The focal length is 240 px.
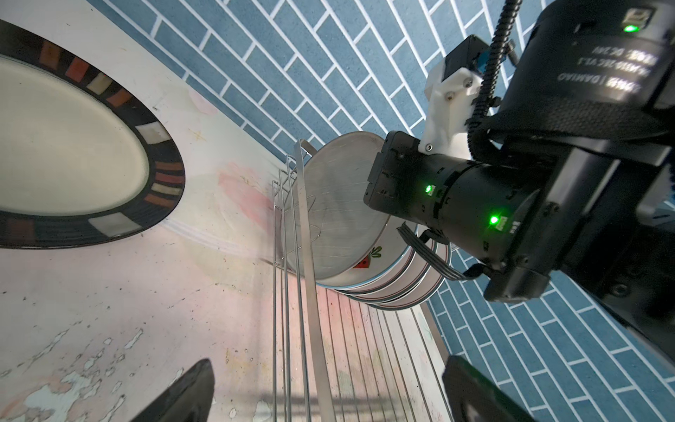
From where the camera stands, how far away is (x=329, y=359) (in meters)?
0.345

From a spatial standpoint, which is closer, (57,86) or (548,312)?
(57,86)

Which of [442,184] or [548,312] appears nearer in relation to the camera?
[442,184]

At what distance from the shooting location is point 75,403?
6.04 inches

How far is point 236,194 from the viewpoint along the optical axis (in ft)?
1.229

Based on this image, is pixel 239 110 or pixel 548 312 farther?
pixel 548 312

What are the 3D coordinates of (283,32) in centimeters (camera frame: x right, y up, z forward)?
(-7.9, 32.7, 41.7)

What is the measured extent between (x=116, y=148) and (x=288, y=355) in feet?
0.946

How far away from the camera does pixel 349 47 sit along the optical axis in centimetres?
44.3

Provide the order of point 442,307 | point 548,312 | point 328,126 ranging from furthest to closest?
point 442,307, point 548,312, point 328,126

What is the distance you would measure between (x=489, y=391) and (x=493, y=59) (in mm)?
142

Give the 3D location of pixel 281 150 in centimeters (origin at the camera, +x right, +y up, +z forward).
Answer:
(-11.5, 18.0, 56.8)

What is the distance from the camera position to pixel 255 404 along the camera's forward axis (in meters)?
0.236

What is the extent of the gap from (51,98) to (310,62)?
369 mm

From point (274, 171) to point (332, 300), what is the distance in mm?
276

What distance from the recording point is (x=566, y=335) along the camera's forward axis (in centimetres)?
59.5

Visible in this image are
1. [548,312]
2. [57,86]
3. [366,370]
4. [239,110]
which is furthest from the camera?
[548,312]

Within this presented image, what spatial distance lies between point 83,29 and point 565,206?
1.758 ft

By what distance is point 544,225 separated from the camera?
0.100m

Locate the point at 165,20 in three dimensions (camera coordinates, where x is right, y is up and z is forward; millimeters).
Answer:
(-267, 324, 390)

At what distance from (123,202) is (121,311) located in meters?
0.099

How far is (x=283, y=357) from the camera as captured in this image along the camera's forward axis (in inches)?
11.30

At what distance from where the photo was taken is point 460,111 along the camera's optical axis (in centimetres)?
17.0
